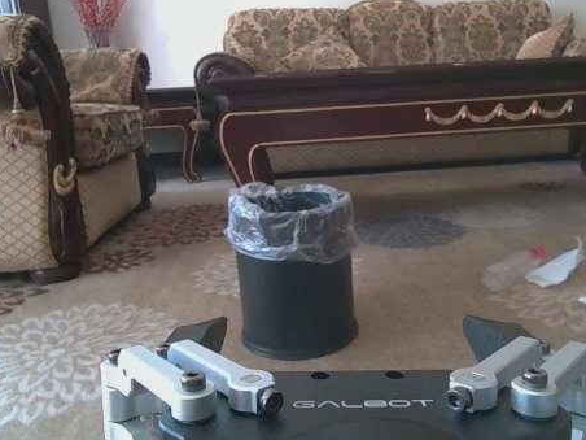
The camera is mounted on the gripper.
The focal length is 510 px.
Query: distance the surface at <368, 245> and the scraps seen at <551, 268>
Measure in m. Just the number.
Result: 0.51
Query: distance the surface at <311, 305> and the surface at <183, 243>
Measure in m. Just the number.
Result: 0.89
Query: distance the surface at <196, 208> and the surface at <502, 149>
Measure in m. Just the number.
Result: 1.65
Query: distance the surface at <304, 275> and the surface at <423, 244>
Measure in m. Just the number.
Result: 0.72
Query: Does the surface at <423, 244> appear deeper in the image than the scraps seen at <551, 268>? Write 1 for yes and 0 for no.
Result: 1
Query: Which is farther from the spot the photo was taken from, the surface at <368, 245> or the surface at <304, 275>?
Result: surface at <368, 245>
